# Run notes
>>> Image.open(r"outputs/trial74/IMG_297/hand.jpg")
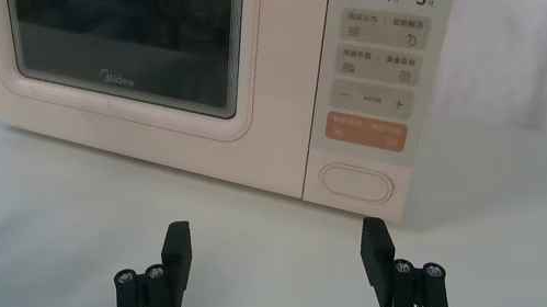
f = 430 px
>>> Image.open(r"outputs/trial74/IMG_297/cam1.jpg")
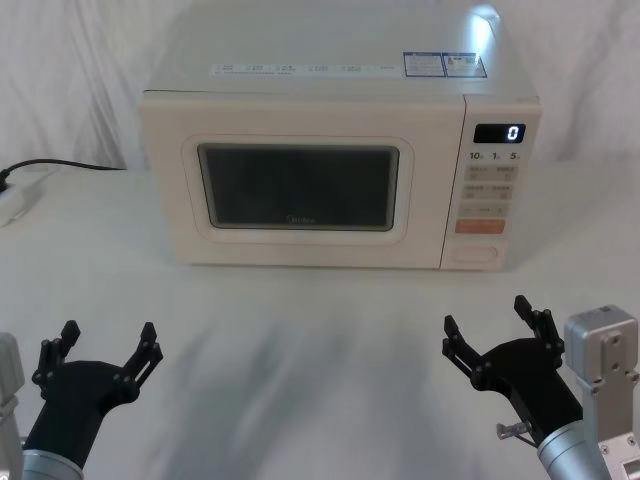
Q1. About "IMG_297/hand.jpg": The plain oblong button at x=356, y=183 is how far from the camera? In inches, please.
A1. 13.4 inches

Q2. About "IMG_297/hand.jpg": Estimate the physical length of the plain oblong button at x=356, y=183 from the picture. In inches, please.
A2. 2.2 inches

